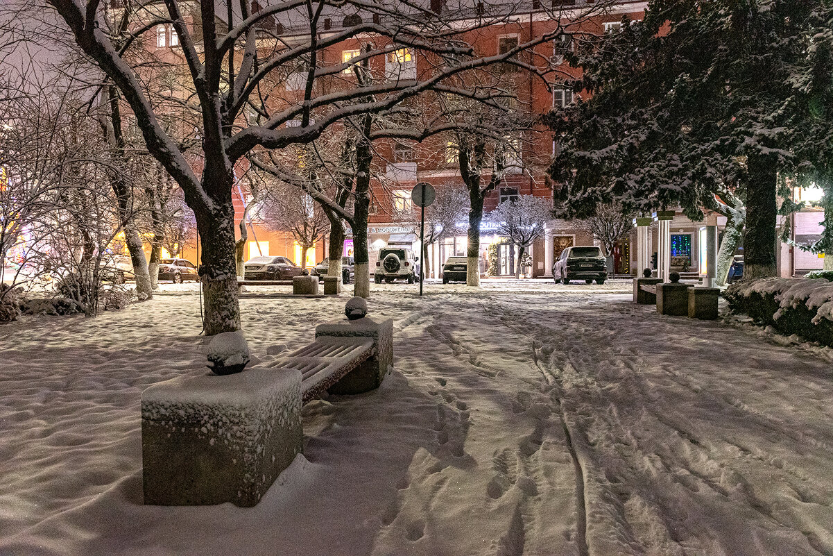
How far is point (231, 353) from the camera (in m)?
2.482
